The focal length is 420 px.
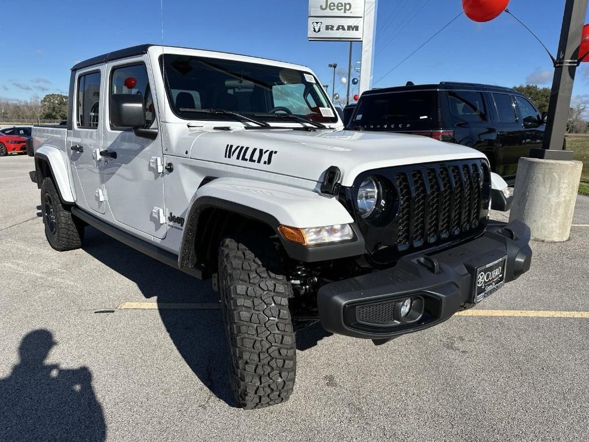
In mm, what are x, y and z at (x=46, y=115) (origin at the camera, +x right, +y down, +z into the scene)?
(-36066, -15337, 61719)

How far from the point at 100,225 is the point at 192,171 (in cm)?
167

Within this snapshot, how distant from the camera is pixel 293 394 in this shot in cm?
244

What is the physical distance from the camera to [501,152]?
7031 mm

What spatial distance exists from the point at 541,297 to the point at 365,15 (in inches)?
722

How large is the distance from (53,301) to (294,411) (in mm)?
2482

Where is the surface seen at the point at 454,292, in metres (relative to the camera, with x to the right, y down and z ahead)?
(0.77, 0.34, 2.04)

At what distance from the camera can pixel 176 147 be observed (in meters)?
2.80

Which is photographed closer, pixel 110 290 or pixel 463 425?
pixel 463 425

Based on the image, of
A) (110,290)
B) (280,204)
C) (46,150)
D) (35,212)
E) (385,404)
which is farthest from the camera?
(35,212)

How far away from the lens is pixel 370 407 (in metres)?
2.31

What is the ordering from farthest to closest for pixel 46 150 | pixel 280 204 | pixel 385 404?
pixel 46 150 → pixel 385 404 → pixel 280 204

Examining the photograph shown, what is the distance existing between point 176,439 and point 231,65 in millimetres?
2568

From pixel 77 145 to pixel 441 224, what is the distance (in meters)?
3.51

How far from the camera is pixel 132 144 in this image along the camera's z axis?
3.21 meters

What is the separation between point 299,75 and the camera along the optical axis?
12.3 ft

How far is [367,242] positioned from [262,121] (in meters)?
1.51

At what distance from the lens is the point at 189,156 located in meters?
2.68

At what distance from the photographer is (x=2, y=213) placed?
718 cm

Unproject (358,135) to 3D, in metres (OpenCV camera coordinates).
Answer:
(0.42, -0.57, 2.84)

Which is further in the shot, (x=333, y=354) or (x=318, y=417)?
(x=333, y=354)

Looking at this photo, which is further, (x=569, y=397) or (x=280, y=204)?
(x=569, y=397)

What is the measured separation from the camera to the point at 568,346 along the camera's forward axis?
2.94 metres
